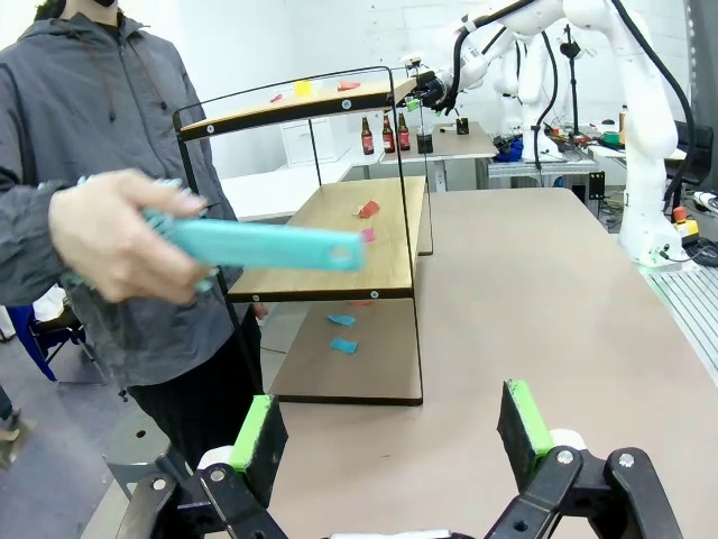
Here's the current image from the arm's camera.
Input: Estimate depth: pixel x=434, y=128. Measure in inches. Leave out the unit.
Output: 101.5
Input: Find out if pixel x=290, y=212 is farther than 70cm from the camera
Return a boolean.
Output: True
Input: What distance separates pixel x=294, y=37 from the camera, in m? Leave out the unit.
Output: 3.007
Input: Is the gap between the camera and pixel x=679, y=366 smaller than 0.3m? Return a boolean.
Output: False
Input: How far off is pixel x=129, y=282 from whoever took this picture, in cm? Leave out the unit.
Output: 26.1
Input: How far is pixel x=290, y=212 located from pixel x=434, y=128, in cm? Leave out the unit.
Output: 174.6
